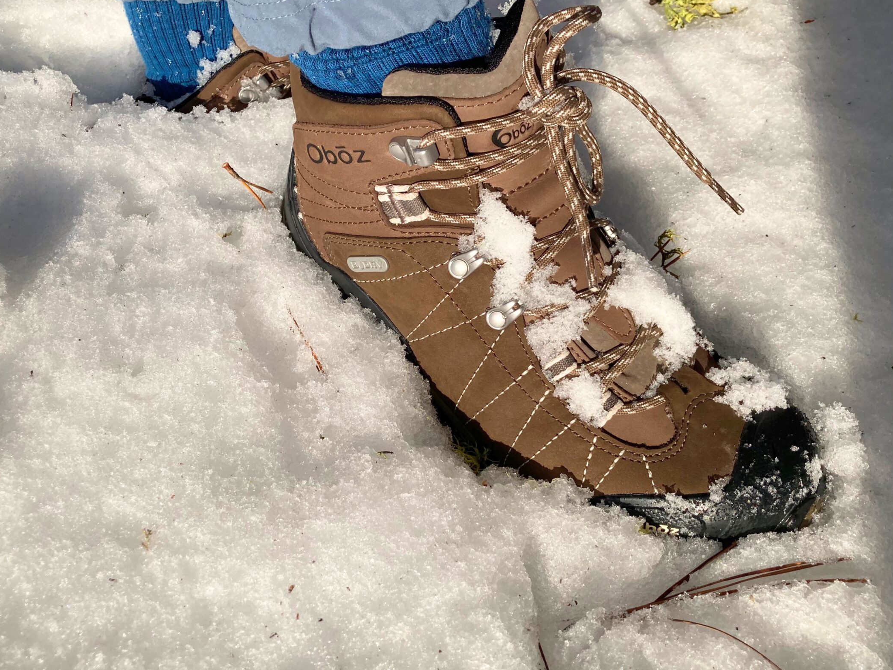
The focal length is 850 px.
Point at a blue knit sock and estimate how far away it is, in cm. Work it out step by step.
Pixel: (398, 53)
Opposite edges: (308, 77), (489, 27)
Size in the image = sqrt((489 - 308)^2 + (77 - 27)^2) = 188 px
Actual size ≈ 7.8 cm
Distance from the camera = focal length * actual size / size in the image = 850 * 7.8 / 188 = 35.3 cm
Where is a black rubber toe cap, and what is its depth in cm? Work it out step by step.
Pixel: (749, 485)
Opposite edges: (655, 529), (817, 451)
Size in the image = sqrt((817 - 655)^2 + (529 - 451)^2) = 180 px
Actual size ≈ 7.8 cm
Distance from the camera = focal length * actual size / size in the image = 850 * 7.8 / 180 = 36.8 cm
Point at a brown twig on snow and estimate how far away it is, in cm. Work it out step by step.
Pixel: (737, 581)
Opposite edges: (617, 616), (866, 581)
Size in the image = sqrt((866 - 617)^2 + (616 - 581)^2) = 251 px
Actual size ≈ 10.8 cm
Distance from the camera = focal length * actual size / size in the image = 850 * 10.8 / 251 = 36.6 cm
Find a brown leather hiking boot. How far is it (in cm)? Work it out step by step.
Pixel: (557, 300)
Opposite edges: (295, 73), (745, 532)
Size in the image = sqrt((745 - 295)^2 + (532 - 73)^2) = 643 px
Actual size ≈ 28.1 cm
Distance from the camera = focal length * actual size / size in the image = 850 * 28.1 / 643 = 37.1 cm
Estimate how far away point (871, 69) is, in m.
0.511
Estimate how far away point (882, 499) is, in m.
0.378
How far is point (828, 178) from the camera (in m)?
0.471
